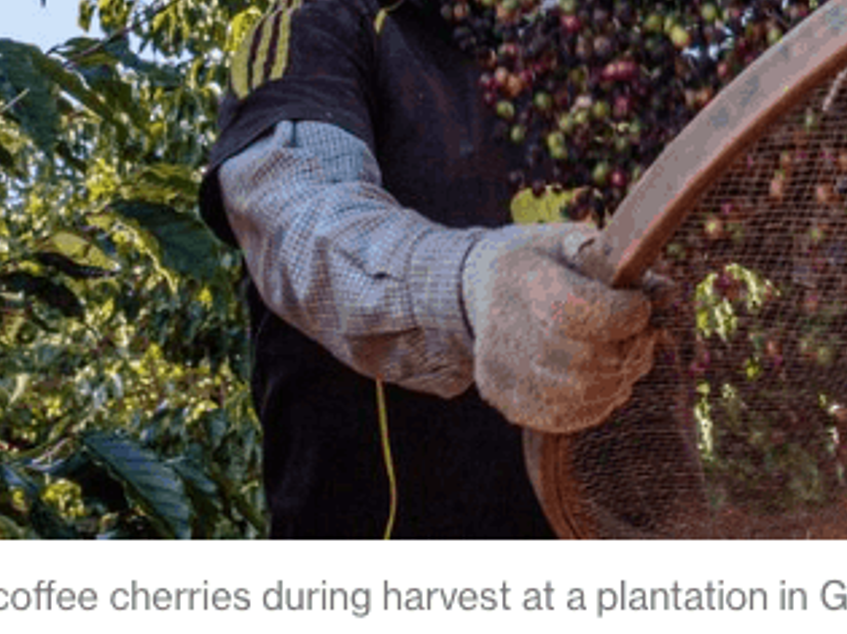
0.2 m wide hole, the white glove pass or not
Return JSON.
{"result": true}

